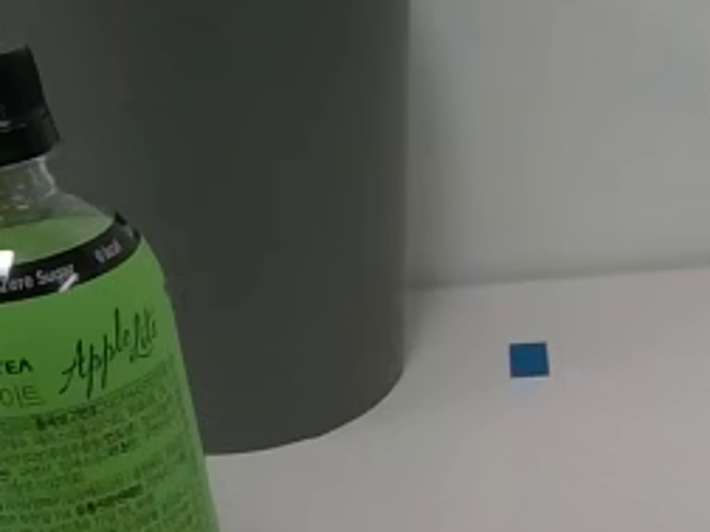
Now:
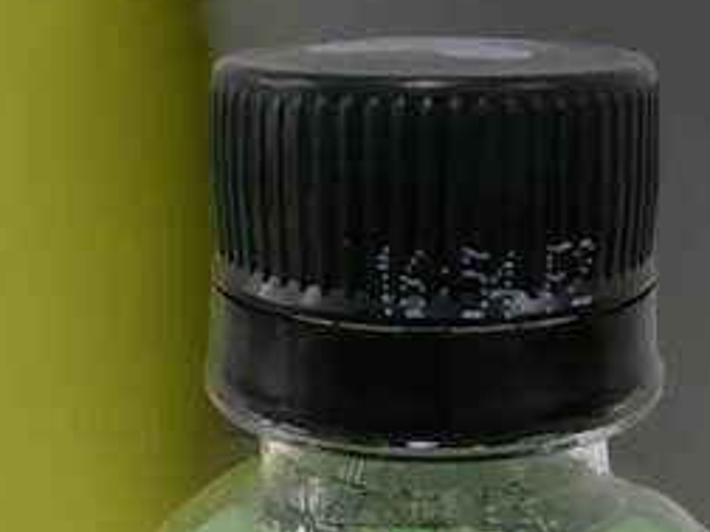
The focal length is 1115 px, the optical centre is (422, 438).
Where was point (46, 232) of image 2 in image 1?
out of view
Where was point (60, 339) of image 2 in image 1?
out of view
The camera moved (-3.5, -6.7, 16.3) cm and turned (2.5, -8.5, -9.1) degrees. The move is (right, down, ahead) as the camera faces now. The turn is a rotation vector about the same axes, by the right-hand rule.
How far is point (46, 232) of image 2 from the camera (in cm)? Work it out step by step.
In image 1: out of view, so can't triangulate
Depth by eye ≈ 31.1 cm
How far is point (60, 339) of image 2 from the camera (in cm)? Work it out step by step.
In image 1: out of view, so can't triangulate
Depth by eye ≈ 32.9 cm
